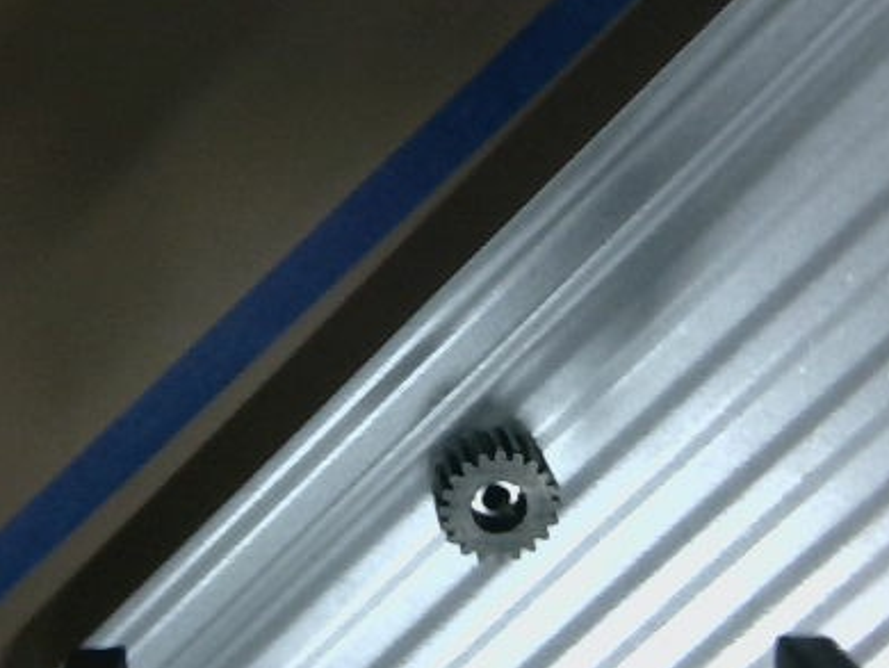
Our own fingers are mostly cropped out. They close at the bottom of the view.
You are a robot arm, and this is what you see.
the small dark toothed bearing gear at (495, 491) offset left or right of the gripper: 1 cm right
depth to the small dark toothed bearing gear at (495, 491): 19 cm
